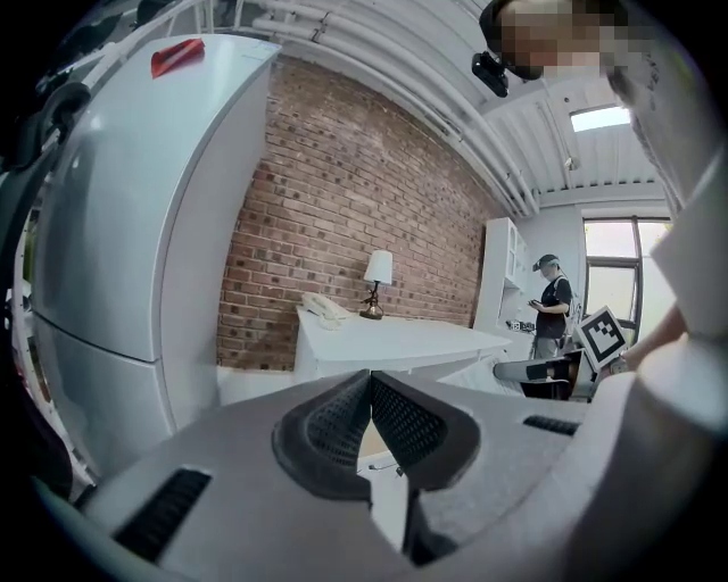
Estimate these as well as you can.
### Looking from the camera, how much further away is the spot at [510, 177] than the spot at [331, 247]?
0.543 m

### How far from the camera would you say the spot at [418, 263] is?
1.228 m

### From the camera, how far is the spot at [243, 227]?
0.703 m

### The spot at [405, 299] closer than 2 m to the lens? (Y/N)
Y

